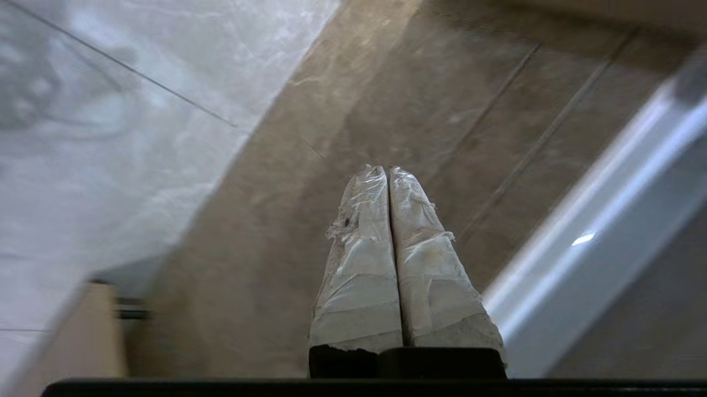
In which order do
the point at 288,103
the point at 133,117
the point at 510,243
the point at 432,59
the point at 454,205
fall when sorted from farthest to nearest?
1. the point at 288,103
2. the point at 133,117
3. the point at 432,59
4. the point at 454,205
5. the point at 510,243

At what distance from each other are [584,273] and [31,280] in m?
0.964

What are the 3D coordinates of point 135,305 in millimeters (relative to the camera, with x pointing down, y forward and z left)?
(250, 852, 523)

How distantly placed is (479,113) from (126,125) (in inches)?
23.95

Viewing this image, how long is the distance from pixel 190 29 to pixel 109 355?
0.598 meters

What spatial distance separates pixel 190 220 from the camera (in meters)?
0.828

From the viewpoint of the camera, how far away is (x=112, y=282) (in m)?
0.805

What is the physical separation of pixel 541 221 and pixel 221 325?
565 mm

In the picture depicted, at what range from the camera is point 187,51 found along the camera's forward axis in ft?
2.086

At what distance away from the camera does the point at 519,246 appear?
0.392m

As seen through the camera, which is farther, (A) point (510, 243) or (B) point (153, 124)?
(B) point (153, 124)

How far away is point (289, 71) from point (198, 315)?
0.537m

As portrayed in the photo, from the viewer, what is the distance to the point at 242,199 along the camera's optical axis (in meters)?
0.741

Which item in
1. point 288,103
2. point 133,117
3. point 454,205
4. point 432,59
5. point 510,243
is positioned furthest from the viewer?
point 288,103

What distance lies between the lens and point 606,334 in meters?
0.420

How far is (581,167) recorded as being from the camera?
1.227 ft

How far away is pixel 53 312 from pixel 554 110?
100.6cm

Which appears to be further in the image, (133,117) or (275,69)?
(275,69)

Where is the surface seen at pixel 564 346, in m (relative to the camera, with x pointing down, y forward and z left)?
(0.180, 0.438, -0.262)

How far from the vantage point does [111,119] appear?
0.629 metres

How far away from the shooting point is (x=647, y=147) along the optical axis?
377 millimetres

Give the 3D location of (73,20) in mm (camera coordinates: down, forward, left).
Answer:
(-274, 530, 420)

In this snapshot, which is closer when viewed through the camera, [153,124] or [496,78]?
[496,78]
